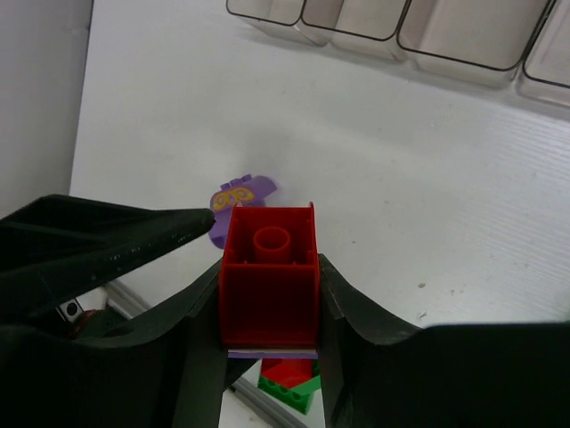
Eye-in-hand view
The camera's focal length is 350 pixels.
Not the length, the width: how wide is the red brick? ~0.032 m
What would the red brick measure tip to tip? ~0.055 m
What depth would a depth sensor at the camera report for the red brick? ~0.118 m
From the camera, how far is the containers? ~0.271 m
